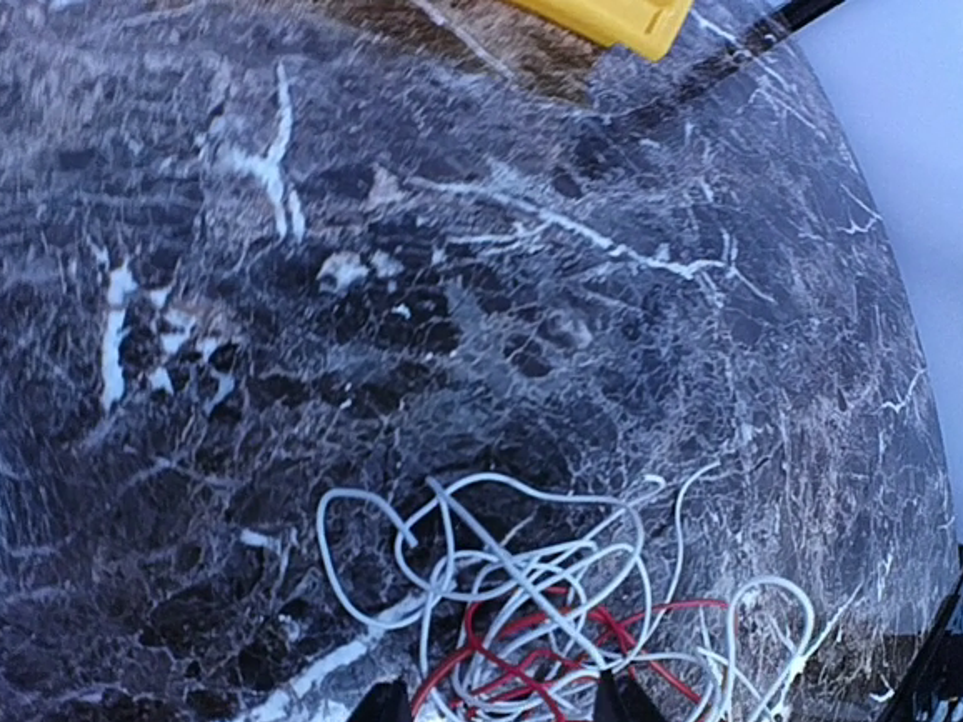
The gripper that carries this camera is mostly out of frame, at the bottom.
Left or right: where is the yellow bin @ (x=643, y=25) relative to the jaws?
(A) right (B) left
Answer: A
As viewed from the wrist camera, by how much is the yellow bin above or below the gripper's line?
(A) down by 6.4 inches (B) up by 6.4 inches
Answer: B
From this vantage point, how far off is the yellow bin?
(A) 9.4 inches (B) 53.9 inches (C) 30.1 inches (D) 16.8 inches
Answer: A
